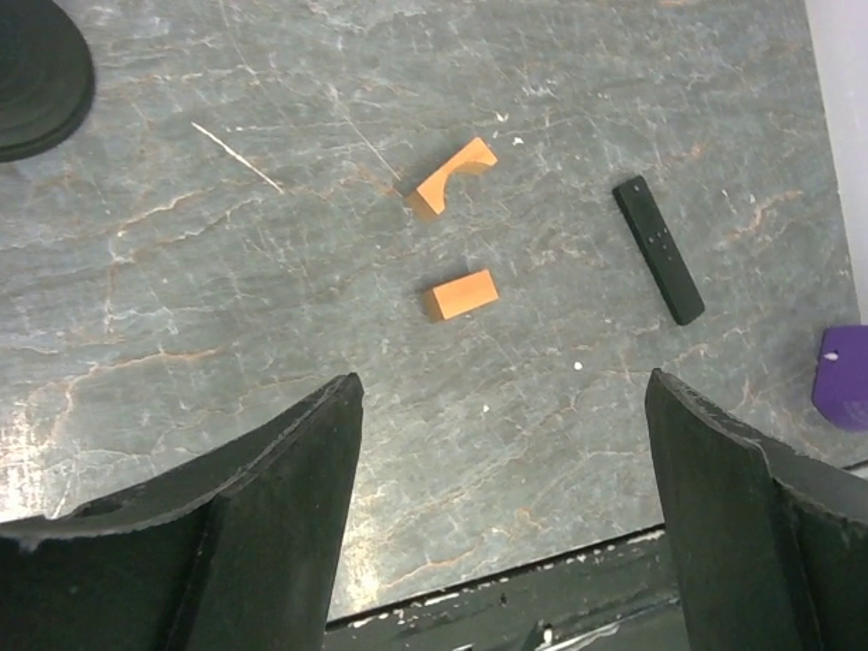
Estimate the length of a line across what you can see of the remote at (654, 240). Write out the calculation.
Physical span: about 15.0 cm
Edges: (626, 181), (692, 319)
Span in the image = sqrt((692 - 626)^2 + (319 - 181)^2) = 153 px
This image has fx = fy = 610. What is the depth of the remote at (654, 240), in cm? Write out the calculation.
Depth = focal length * physical span / span in the image = 610 * 15.0 / 153 = 59.8 cm
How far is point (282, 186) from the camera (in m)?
0.422
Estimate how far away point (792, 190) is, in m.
0.742
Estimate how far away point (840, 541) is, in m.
0.064
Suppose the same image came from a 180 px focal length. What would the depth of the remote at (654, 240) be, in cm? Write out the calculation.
Depth = focal length * physical span / span in the image = 180 * 15.0 / 153 = 17.6 cm
